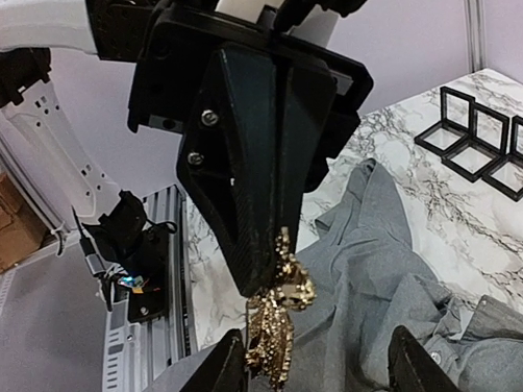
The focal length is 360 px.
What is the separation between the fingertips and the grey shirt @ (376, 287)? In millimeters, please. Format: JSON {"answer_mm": 287}
